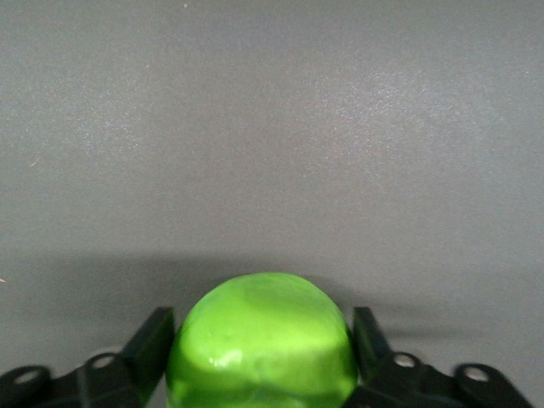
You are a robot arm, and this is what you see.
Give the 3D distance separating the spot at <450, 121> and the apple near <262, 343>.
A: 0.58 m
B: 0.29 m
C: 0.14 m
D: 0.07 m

C

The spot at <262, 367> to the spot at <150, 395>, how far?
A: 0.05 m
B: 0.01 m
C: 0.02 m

A

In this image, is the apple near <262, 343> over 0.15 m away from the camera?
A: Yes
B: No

B

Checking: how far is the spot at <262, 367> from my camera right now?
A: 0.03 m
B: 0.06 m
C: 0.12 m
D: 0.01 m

C

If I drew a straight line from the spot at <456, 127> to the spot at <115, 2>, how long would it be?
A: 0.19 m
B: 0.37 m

A

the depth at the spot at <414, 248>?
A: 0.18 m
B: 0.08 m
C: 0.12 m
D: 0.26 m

A

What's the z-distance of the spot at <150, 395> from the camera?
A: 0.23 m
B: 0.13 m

B

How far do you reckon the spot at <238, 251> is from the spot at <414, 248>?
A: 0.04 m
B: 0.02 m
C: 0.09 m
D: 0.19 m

C

